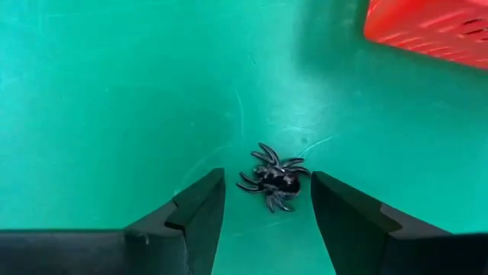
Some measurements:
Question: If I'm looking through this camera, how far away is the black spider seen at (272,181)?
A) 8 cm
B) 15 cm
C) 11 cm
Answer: C

